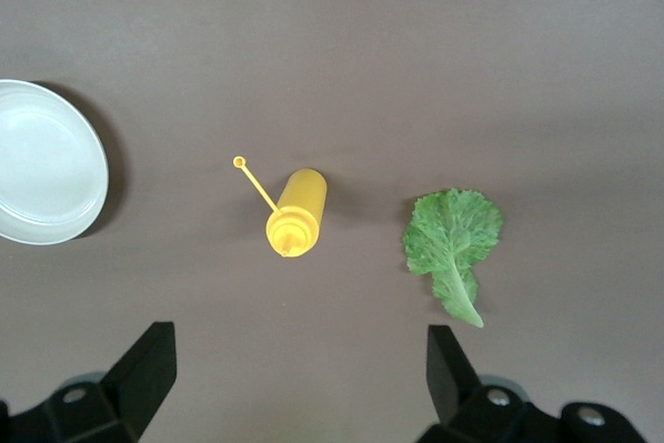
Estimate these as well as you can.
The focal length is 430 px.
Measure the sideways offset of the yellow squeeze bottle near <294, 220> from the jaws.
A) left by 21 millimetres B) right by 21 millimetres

A

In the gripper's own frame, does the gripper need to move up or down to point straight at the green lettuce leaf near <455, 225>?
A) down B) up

A

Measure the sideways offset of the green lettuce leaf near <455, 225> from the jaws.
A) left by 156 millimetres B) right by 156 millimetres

B

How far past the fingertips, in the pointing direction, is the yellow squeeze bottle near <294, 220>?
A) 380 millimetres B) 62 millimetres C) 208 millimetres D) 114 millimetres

C

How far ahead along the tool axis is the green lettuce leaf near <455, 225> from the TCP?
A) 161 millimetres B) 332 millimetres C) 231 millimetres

B

